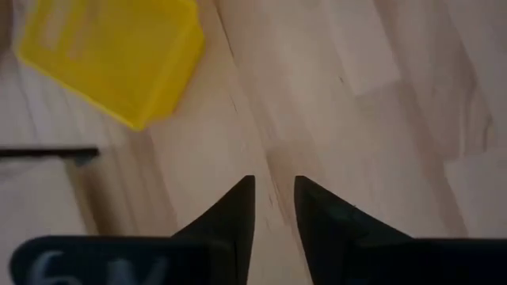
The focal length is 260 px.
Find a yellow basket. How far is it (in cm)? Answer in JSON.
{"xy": [116, 47], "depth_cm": 26.3}
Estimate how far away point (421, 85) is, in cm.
21.3
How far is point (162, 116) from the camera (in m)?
0.241
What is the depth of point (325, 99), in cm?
22.8
